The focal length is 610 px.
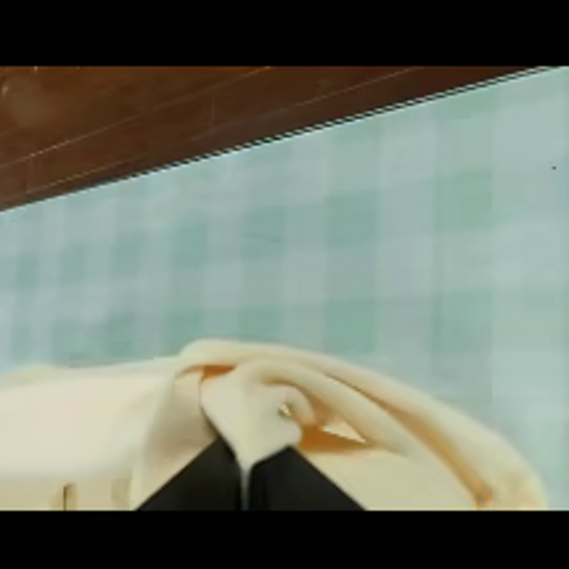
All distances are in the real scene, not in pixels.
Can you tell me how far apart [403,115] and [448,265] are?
11.6 centimetres

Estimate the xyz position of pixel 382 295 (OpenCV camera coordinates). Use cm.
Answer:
(6.6, 0.7, 41.8)

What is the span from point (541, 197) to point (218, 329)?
0.819ft

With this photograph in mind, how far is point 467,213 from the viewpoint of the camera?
0.399m

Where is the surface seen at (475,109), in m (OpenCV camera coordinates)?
(0.122, -0.112, 0.411)

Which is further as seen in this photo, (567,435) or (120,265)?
(120,265)

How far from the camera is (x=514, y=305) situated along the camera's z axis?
37.2 cm

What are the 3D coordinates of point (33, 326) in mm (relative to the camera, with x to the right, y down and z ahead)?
(-265, 44, 623)

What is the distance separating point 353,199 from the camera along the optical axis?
1.461 ft

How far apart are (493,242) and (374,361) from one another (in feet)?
0.347

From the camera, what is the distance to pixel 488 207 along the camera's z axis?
39.3 cm

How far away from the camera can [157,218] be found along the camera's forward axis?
55.1 centimetres

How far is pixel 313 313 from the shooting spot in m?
0.444

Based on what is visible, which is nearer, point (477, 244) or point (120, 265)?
point (477, 244)

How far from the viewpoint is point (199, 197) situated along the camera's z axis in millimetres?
528

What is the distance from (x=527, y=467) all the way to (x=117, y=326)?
0.362 m

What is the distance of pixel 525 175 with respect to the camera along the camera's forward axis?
1.263 ft

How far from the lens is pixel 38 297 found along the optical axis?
24.69 inches

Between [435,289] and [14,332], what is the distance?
461mm

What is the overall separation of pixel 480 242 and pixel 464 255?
0.012 metres
